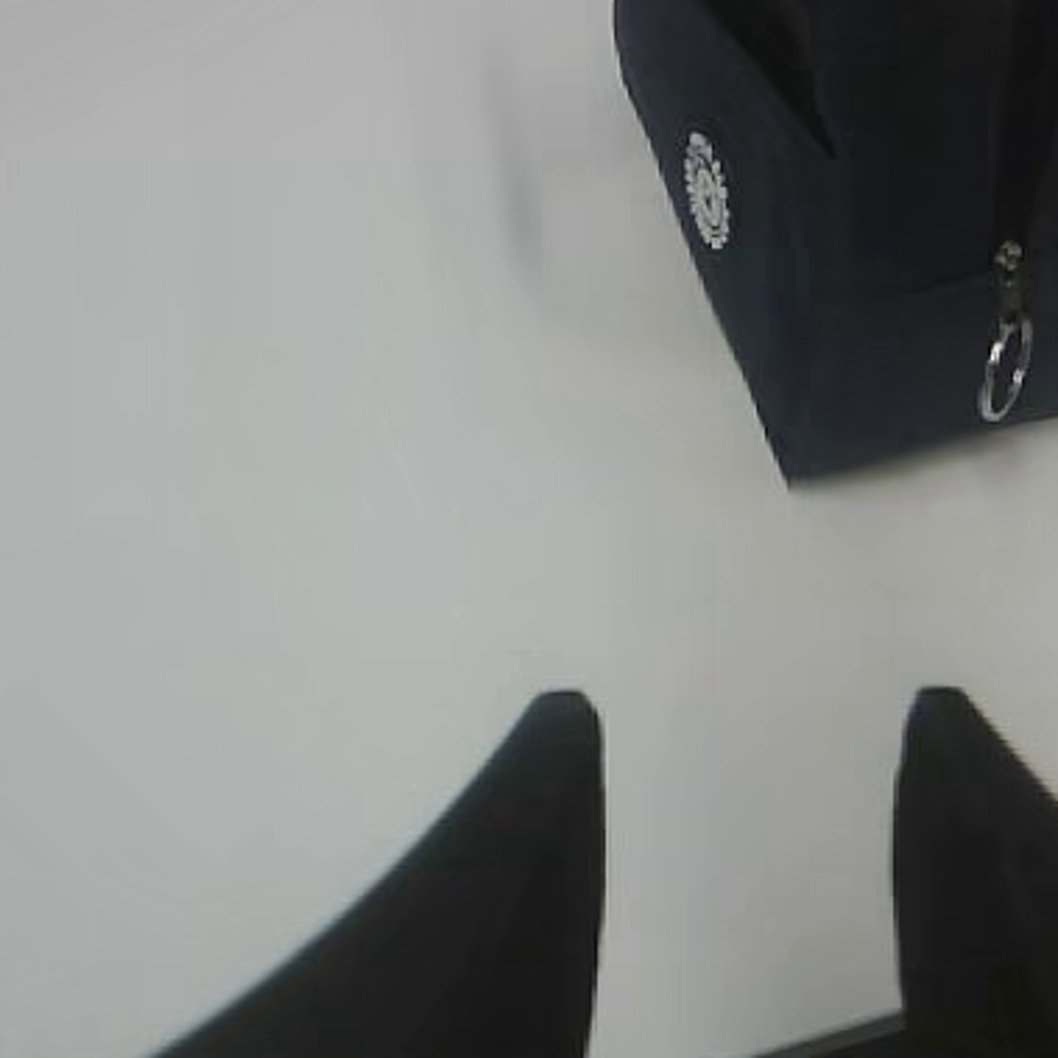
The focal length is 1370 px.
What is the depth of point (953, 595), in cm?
38.7
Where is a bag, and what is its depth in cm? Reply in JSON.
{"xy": [917, 23], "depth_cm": 29.6}
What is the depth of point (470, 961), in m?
0.08
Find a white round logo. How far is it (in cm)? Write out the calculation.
Position in the image: (704, 177)
Endpoints: (700, 131), (713, 251)
Apparent size = √((713 - 700)² + (251 - 131)²) = 121 px
True size ≈ 3.7 cm
Depth = focal length · true size / apparent size = 1370 · 3.7 / 121 = 41.9 cm
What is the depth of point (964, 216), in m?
0.33
